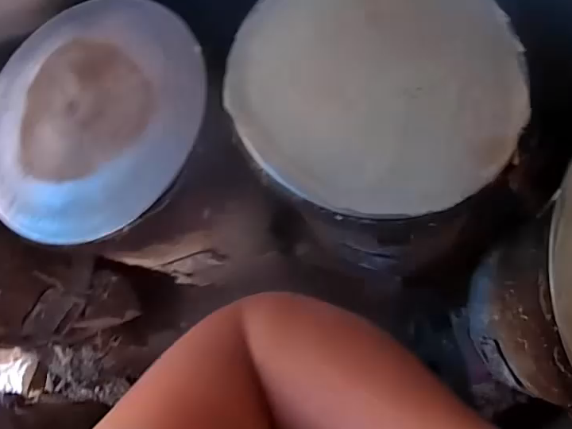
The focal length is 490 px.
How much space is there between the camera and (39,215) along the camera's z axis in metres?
0.593

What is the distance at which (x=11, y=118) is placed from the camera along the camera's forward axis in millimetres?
642

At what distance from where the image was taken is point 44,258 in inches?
30.89

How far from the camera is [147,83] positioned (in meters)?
0.604

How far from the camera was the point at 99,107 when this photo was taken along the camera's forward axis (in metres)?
0.607

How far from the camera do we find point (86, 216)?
1.923 feet

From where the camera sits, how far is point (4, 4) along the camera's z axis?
2.343 feet

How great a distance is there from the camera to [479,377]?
94.3 cm
